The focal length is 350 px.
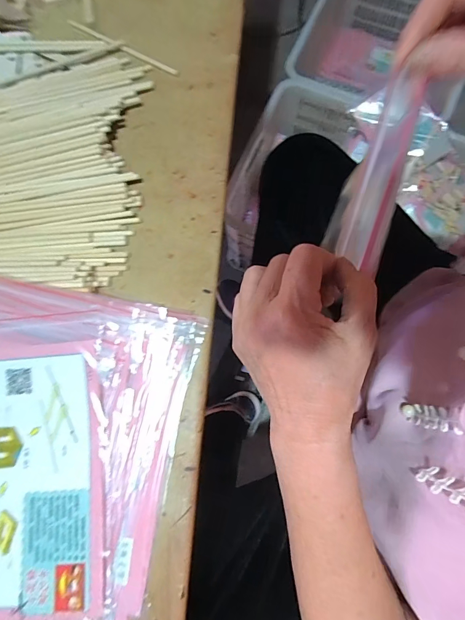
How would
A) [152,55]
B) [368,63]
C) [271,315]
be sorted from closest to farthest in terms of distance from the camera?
[271,315] → [152,55] → [368,63]

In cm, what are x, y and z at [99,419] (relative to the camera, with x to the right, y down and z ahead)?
(-11.3, 9.2, 29.4)

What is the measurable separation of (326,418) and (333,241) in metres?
0.247

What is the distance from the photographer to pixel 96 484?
285 mm

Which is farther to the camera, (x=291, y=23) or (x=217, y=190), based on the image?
(x=291, y=23)

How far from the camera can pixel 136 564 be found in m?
0.279

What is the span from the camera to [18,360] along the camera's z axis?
0.982 feet

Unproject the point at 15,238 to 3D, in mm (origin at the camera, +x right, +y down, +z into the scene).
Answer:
(-207, -68, 330)

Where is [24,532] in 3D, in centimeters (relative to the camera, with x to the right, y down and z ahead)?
(-16.8, 18.0, 28.1)

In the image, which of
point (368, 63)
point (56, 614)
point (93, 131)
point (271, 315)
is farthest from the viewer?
point (368, 63)

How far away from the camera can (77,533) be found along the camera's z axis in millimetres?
279

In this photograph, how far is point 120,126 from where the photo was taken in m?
0.362

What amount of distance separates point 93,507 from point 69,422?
0.233 feet

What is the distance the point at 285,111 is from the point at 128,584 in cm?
101.0

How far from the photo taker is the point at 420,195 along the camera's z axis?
0.839 meters

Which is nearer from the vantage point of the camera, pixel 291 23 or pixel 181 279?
pixel 181 279

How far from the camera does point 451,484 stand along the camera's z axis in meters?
0.203

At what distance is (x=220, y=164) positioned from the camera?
34.7 centimetres

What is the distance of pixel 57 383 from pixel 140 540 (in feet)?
0.479

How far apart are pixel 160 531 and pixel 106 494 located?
0.054m

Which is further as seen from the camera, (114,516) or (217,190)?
(217,190)

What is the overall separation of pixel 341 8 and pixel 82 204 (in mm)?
1187

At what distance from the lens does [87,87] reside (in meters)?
0.360
